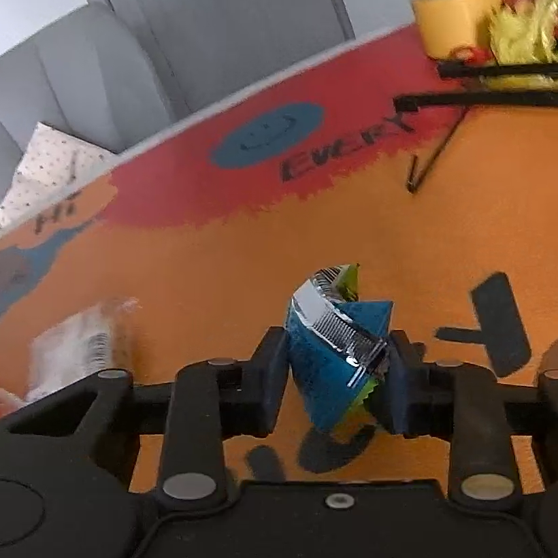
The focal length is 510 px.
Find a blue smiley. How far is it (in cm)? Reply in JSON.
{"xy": [285, 126], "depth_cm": 39.0}
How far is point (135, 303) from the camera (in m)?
0.270
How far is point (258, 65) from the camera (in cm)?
188.3
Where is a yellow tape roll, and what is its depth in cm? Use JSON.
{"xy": [452, 13], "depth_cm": 36.6}
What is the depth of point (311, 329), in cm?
13.4
